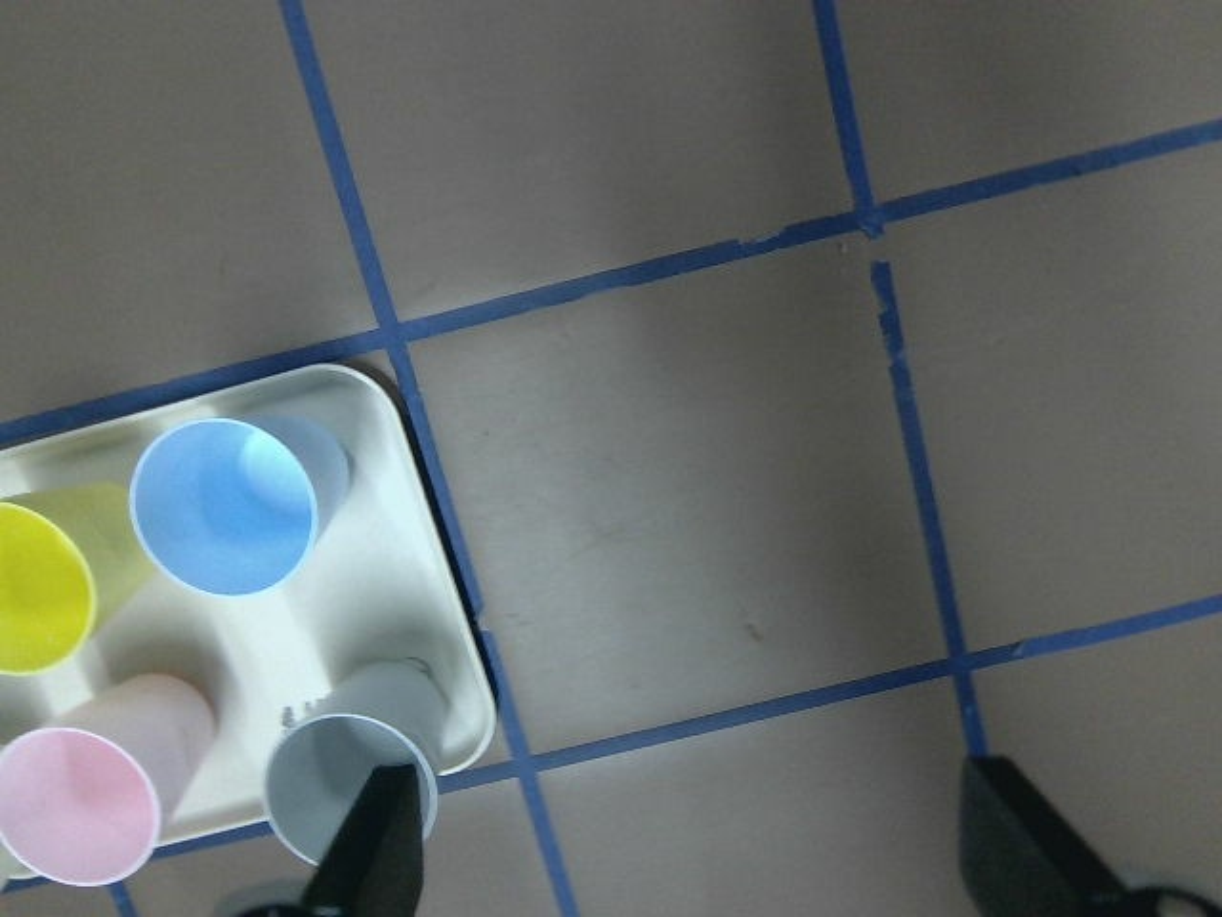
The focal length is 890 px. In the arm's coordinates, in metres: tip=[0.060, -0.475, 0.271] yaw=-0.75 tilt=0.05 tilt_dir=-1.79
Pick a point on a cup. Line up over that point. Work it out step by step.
Cup: pixel (235, 497)
Spot straight below the gripper: (632, 492)
Gap right in the image ≈ -0.184 m
Gap up in the image ≈ 0.006 m
Image right, in the arm's axes = (cos(yaw), sin(yaw)) = (cos(-0.75), sin(-0.75)) = (0.732, -0.682)
Image up, in the arm's axes = (-sin(yaw), cos(yaw)) = (0.682, 0.732)
Move = gap right · image right + gap up · image up = -0.184 · (0.732, -0.682) + 0.006 · (0.682, 0.732) = (-0.131, 0.130) m
Target = tip + move = (0.060, -0.475) + (-0.131, 0.130) = (-0.071, -0.345) m
Distance to move = √((-0.131)² + 0.130²) = 0.185 m
Already lined up (within 0.02 m)? 0.185 ≥ 0.02, so no
